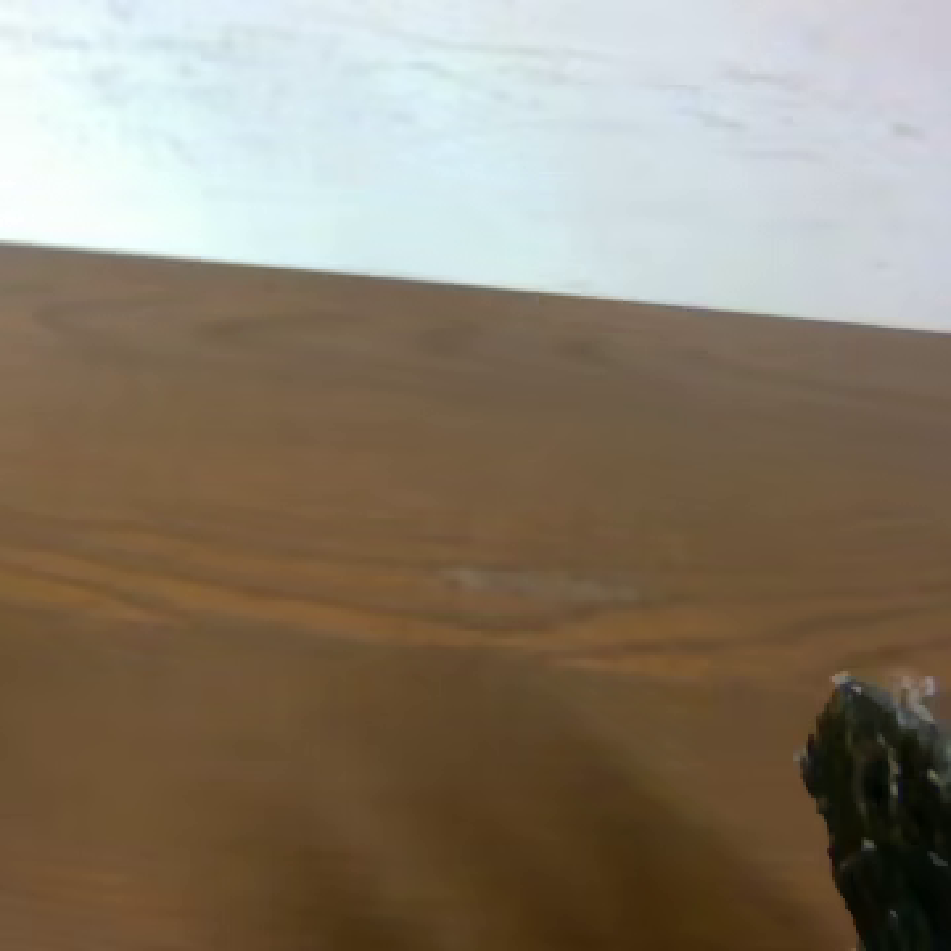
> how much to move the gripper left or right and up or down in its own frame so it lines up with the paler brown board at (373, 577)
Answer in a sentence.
The gripper should go 3 mm to the right and 118 mm down.
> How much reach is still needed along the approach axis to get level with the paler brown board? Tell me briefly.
The paler brown board: 237 mm.
